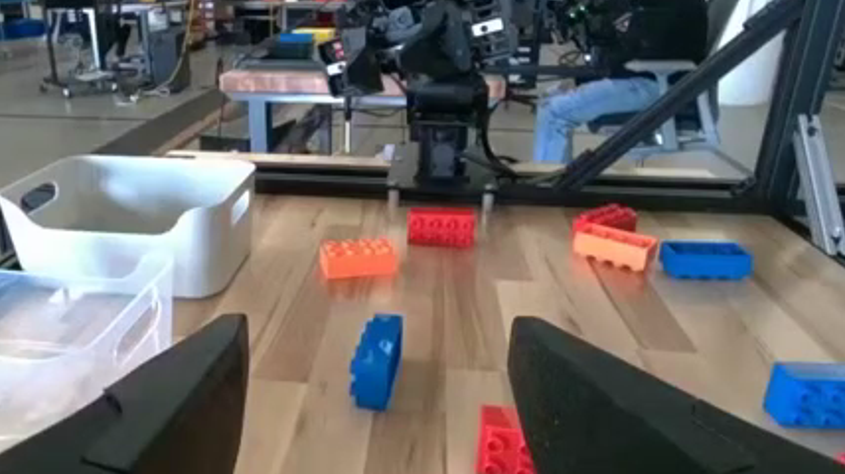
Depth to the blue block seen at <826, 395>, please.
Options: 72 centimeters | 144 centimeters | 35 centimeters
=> 35 centimeters
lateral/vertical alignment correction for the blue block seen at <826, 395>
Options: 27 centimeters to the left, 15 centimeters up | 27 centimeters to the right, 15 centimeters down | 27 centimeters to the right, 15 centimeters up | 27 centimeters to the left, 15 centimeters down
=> 27 centimeters to the right, 15 centimeters down
